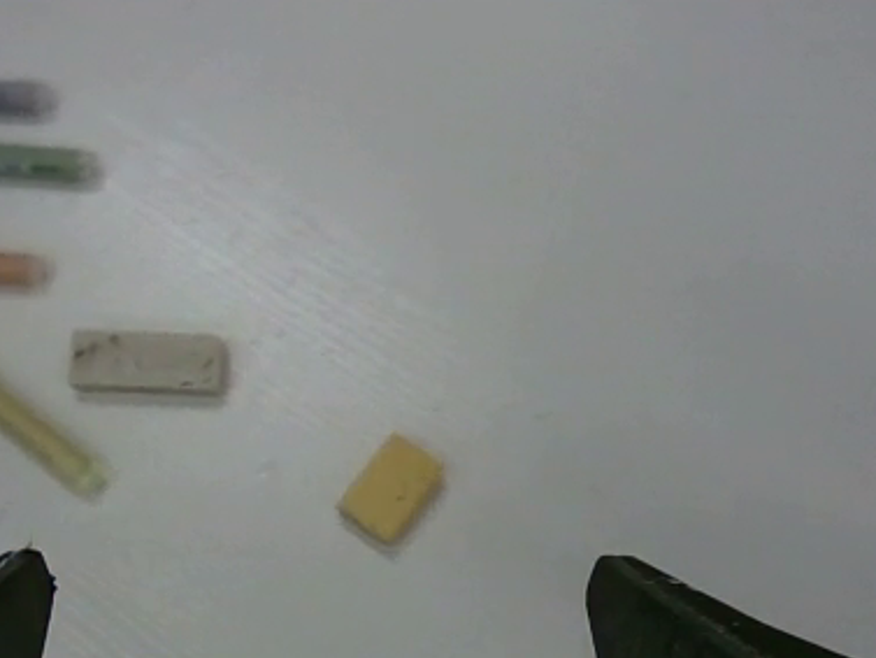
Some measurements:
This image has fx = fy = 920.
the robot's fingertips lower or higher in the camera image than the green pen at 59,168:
lower
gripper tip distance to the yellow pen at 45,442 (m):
0.193
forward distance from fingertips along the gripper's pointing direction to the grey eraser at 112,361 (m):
0.149
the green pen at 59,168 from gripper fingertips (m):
0.247
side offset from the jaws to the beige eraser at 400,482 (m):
right 0.029
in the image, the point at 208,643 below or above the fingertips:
below
